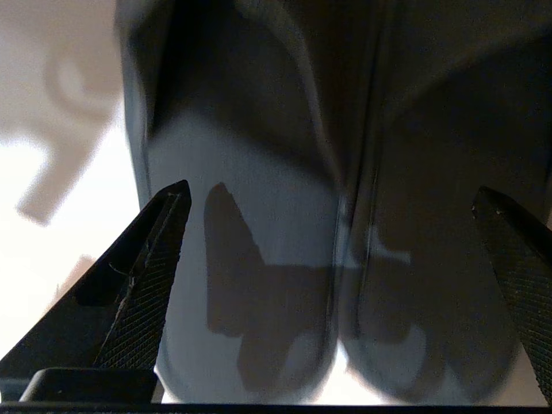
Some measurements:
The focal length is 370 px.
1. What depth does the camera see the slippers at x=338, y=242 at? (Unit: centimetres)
14.8 centimetres
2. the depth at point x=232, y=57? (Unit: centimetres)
14.6 centimetres
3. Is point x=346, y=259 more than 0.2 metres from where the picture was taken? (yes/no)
No
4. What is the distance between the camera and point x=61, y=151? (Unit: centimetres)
15.7 centimetres
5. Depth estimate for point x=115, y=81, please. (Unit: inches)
6.2 inches
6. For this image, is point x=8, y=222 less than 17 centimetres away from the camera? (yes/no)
No
